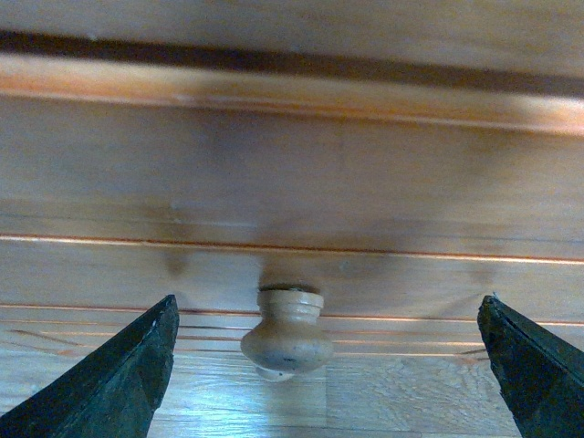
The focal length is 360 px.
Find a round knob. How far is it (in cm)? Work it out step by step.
Position in the image: (285, 333)
Opposite edges: (241, 338), (317, 324)
Size in pixels = sqrt((317 - 241)^2 + (338 - 324)^2) = 77 px
Physical size ≈ 2.1 cm
Distance from the camera = focal length * physical size / size in pixels = 360 * 2.1 / 77 = 9.8 cm
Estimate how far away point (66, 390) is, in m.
0.07
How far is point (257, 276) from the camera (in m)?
0.09
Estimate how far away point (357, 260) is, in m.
0.08
